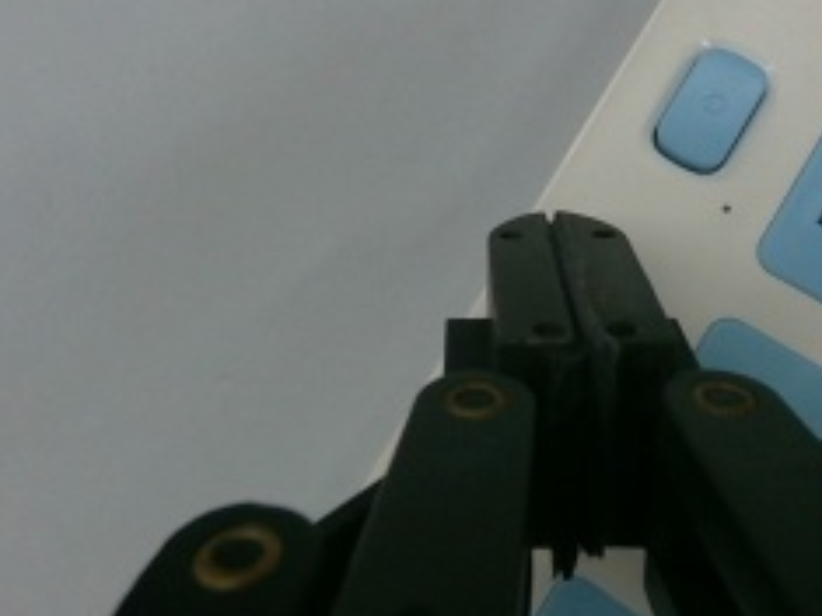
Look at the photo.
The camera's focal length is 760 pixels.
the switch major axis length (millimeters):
18
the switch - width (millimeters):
12
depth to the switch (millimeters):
113
